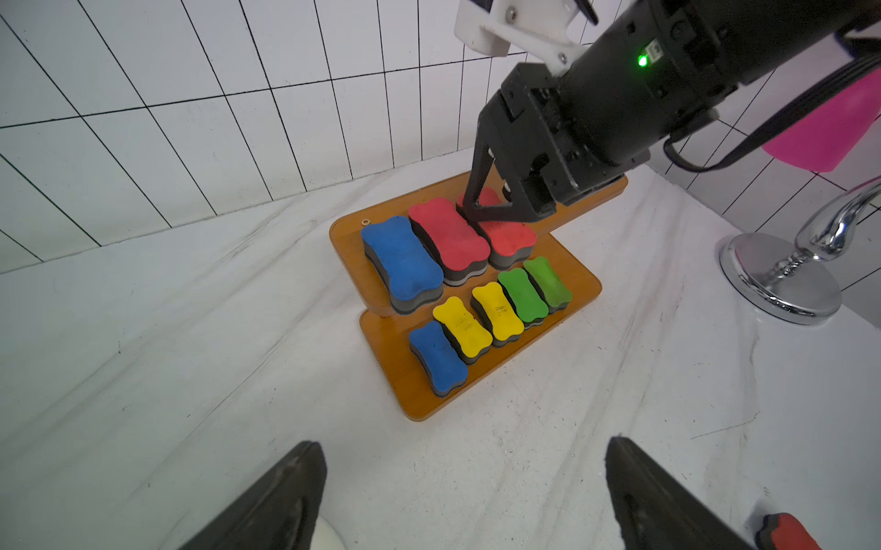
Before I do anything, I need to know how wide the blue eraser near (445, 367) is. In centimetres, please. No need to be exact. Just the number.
4
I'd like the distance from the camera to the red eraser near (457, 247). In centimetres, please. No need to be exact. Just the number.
22
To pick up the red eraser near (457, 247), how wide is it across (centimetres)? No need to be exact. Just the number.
4
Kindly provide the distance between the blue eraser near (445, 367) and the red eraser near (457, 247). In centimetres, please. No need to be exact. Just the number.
14
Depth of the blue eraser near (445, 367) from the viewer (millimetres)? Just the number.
305
